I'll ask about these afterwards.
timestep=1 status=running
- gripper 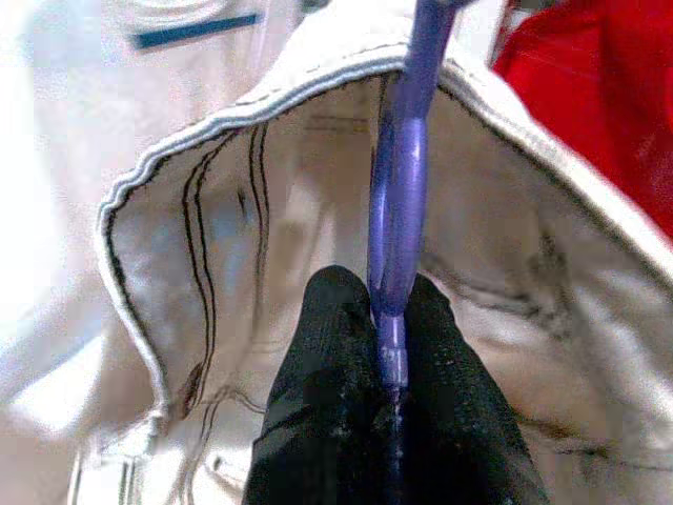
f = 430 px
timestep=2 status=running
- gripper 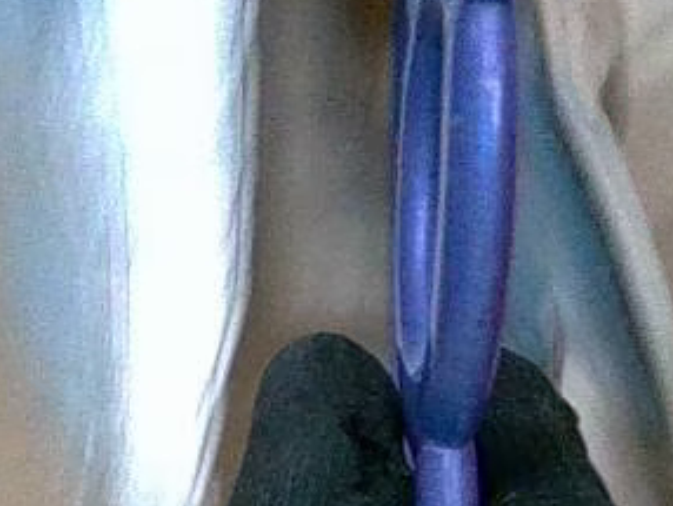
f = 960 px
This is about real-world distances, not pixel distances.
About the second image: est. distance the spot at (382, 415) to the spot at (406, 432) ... 0.2 centimeters.
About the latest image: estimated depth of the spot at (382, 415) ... 7.4 centimeters.
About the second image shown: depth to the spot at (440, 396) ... 7.1 centimeters.
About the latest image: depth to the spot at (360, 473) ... 6.9 centimeters.
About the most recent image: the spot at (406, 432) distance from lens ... 7.4 centimeters.
